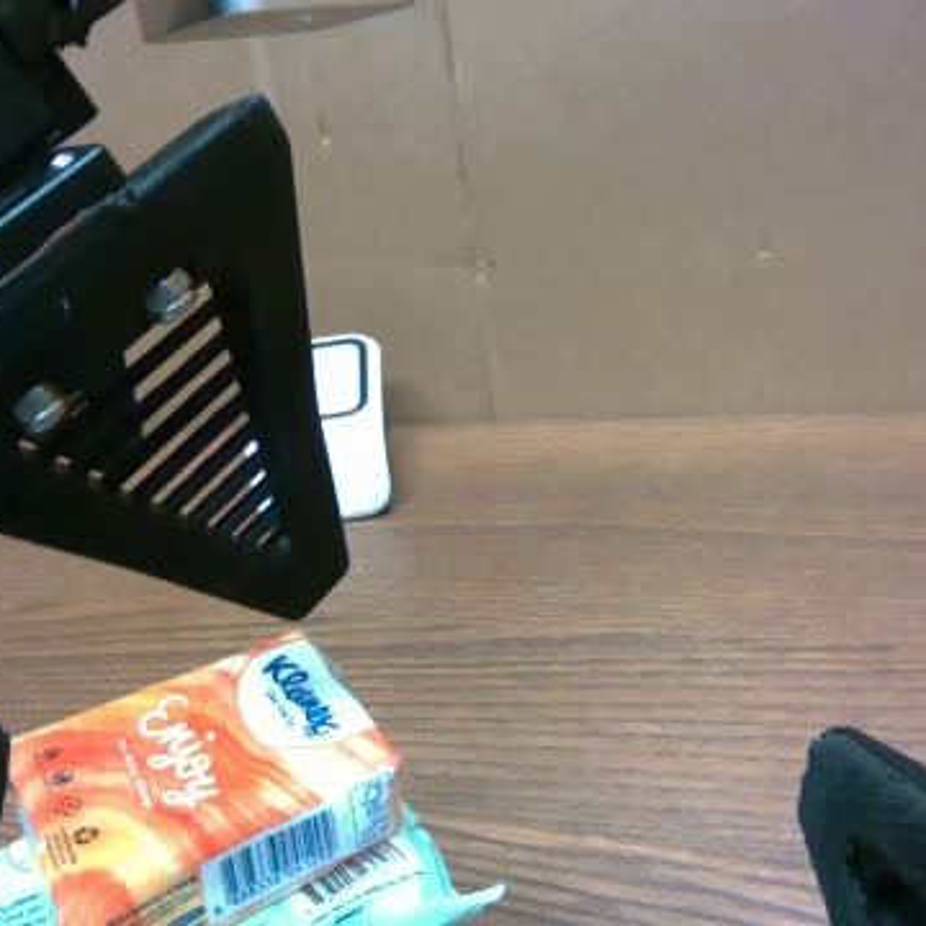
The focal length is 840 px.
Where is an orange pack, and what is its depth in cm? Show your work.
Location: (204, 788)
Endpoints: (40, 861), (378, 732)
Apparent span = sqrt((378 - 40)^2 + (861 - 732)^2) = 362 px
Actual span ≈ 7.3 cm
Distance = focal length * actual span / apparent span = 840 * 7.3 / 362 = 16.9 cm
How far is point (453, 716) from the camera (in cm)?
36.5
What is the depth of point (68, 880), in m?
0.157
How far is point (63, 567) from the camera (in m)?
0.545
